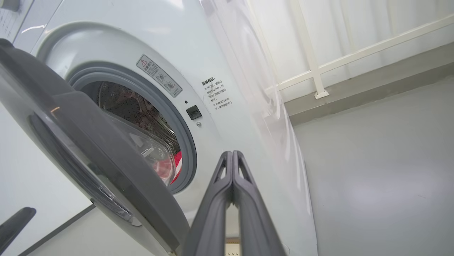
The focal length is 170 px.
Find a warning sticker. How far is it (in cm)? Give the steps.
Location: (145, 64)
Edge pixels: (139, 59), (179, 92)
Size in the image = √((179 − 139)² + (92 − 59)²) = 52 px
Actual size ≈ 8.3 cm
Depth = focal length × actual size / size in the image = 170 × 8.3 / 52 = 27.1 cm
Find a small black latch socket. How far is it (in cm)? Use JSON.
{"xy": [193, 111], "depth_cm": 30.6}
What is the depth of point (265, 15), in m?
1.031
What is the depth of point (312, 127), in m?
1.011
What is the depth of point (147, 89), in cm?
30.7
